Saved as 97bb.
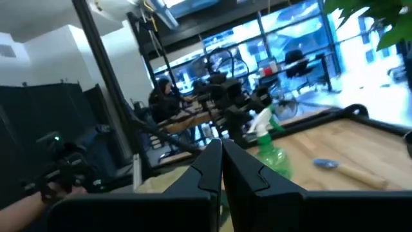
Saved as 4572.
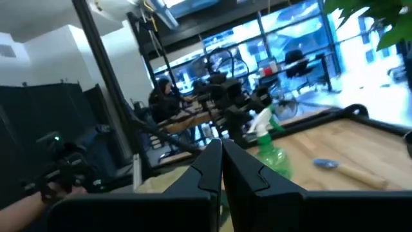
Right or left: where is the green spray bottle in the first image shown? right
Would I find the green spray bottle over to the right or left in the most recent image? right
